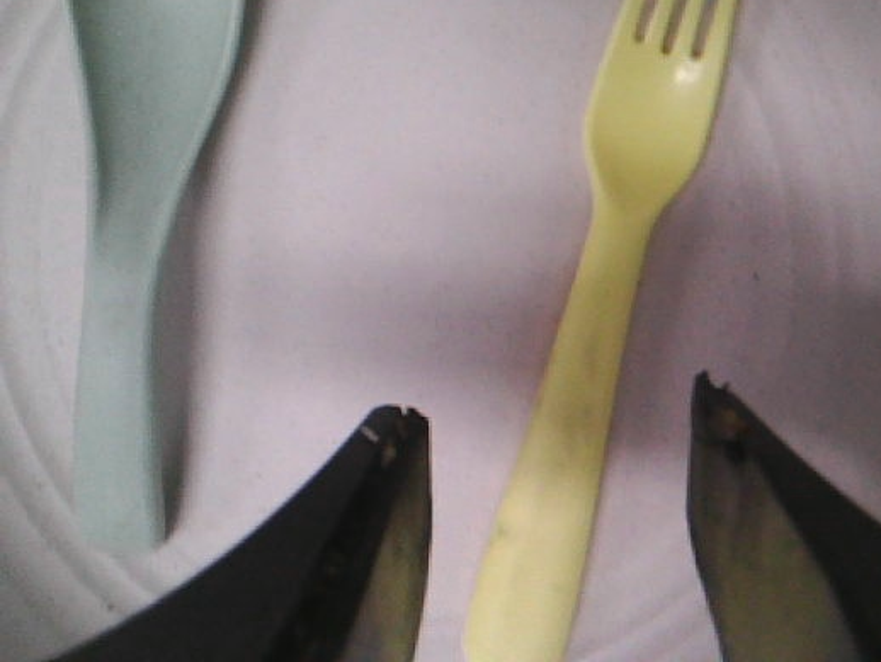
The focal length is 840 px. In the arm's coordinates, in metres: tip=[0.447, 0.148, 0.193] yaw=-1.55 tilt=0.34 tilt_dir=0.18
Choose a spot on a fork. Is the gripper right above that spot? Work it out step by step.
Fork: at (608, 290)
Going straight down, the gripper lands at: (573, 381)
Gap right in the image ~ 0.007 m
Gap up in the image ~ 0.018 m
Image right, in the arm's axes = (cos(yaw), sin(yaw)) = (cos(-1.55), sin(-1.55)) = (0.021, -1.000)
Image up, in the arm's axes = (-sin(yaw), cos(yaw)) = (1.000, 0.021)
Move = gap right * image right + gap up * image up = 0.007 * (0.021, -1.000) + 0.018 * (1.000, 0.021) = (0.018, -0.007) m
New position = tip + move = (0.447, 0.148) + (0.018, -0.007) = (0.465, 0.141) m
Distance to move = sqrt(0.018**2 + (-0.007)**2) = 0.019 m
Lined up (within 0.02 m)? 0.019 < 0.02, so yes
